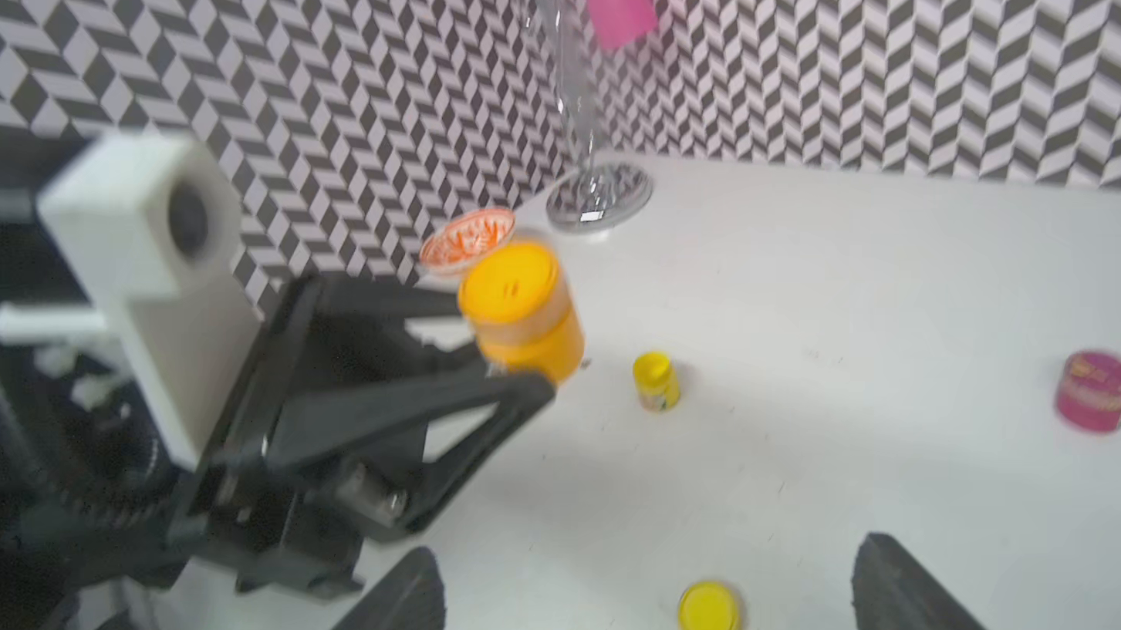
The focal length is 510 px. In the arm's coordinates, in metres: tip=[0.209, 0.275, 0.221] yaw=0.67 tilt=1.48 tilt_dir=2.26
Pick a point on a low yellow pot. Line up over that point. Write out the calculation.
Low yellow pot: at (710, 619)
Going straight down, the gripper lands: below the picture
Gap right in the picture ≈ 0.000 m
Gap up in the picture ≈ 0.087 m
Picture right, in the arm's axes = (cos(yaw), sin(yaw)) = (cos(0.67), sin(0.67)) = (0.784, 0.621)
Picture up, in the arm's axes = (-sin(yaw), cos(yaw)) = (-0.621, 0.784)
Move = gap right * picture right + gap up * picture up = 0.000 * (0.784, 0.621) + 0.087 * (-0.621, 0.784) = (-0.054, 0.068) m
Goal = tip + move = (0.209, 0.275) + (-0.054, 0.068) = (0.155, 0.343) m
Distance to move = sqrt((-0.054)^2 + 0.068^2) = 0.087 m
Already lined up (within 0.02 m)? 0.087 >= 0.02, so no
